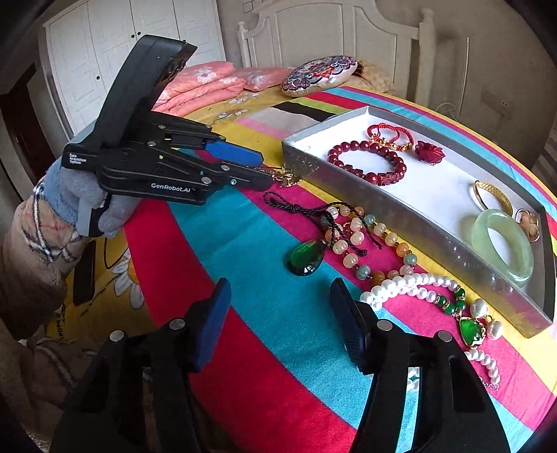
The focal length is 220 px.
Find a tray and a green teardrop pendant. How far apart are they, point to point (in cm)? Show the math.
Tray: at (432, 208), depth ~ 15.4 cm
Green teardrop pendant: at (306, 258), depth ~ 13.7 cm
Gap in the image plane ~ 12.3 cm
Depth gap = 15.4 - 13.7 = 1.7 cm
Distance = sqrt(gap in the image plane**2 + depth gap**2) = sqrt(12.3**2 + 1.7**2) = 12.4 cm
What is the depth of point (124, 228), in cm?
18.9
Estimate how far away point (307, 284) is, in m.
0.131
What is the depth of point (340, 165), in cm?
18.9
